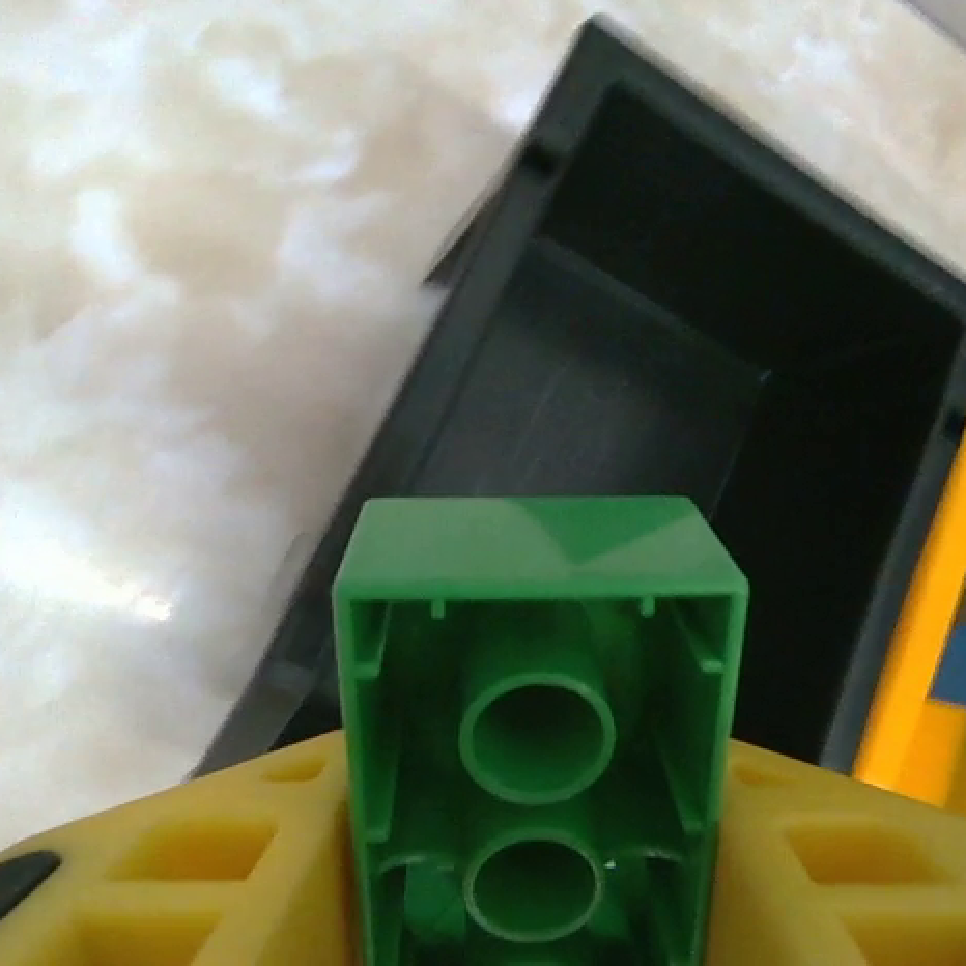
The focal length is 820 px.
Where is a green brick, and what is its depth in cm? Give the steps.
Location: (537, 676)
Edge pixels: (345, 731), (728, 731)
Apparent size = 728 - 345 = 383 px
Actual size ≈ 3.2 cm
Depth = focal length * actual size / apparent size = 820 * 3.2 / 383 = 6.9 cm
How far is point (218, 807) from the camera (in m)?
0.072
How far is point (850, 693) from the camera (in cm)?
17.2
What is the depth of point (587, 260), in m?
0.237
